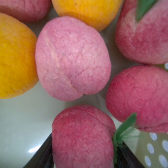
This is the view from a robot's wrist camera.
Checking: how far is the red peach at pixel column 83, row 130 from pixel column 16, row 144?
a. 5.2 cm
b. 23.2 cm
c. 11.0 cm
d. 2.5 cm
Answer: c
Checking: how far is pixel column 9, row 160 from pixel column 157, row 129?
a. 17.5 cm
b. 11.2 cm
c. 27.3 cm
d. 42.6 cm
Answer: a
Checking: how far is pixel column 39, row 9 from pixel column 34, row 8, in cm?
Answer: 0.4 cm
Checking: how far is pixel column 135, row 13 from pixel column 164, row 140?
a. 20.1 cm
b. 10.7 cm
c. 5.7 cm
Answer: b
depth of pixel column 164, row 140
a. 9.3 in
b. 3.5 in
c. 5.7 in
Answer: b
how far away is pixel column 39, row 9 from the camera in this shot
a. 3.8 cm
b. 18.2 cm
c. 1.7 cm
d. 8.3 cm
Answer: d
